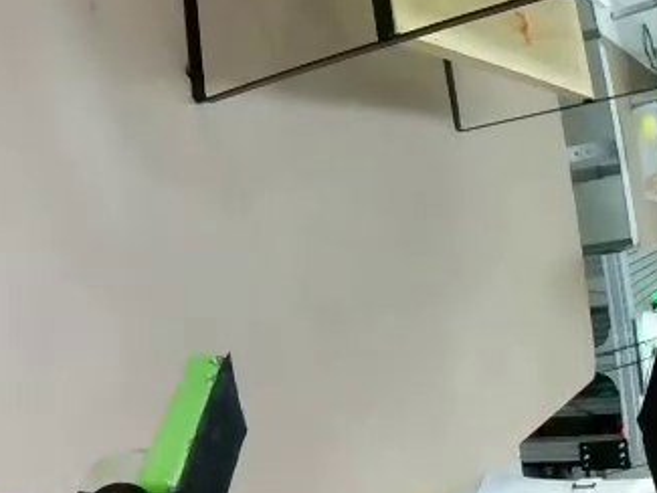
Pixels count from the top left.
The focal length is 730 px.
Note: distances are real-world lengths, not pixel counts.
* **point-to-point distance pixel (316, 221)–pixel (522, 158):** 0.48 m
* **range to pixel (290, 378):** 0.53 m
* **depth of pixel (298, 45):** 0.58 m
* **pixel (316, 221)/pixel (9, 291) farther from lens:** pixel (316, 221)
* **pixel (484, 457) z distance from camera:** 0.77 m
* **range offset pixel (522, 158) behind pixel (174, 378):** 0.51 m
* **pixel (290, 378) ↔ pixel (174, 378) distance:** 0.11 m
